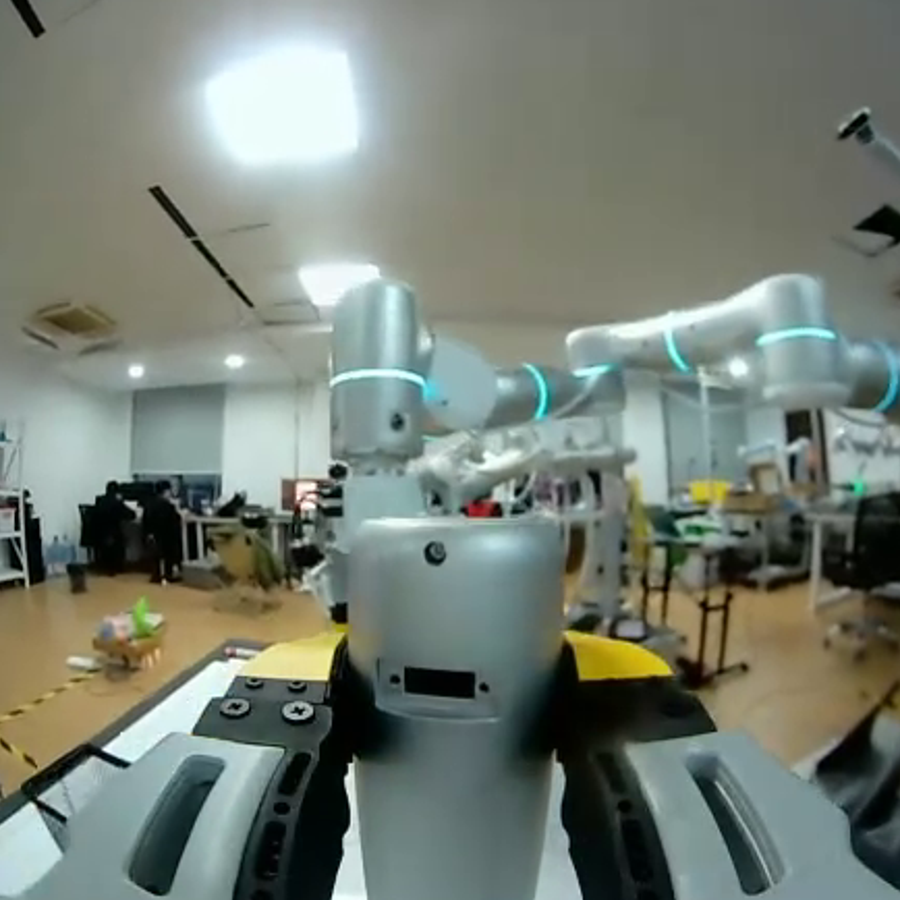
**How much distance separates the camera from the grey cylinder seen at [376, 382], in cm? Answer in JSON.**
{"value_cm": 40.7}

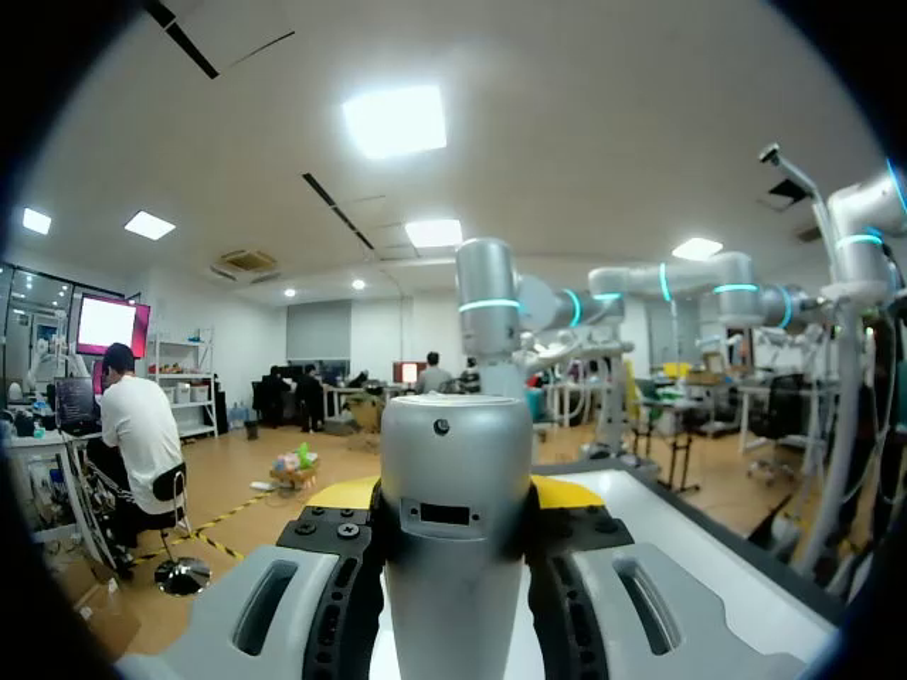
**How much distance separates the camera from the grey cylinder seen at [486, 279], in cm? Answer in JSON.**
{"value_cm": 45.5}

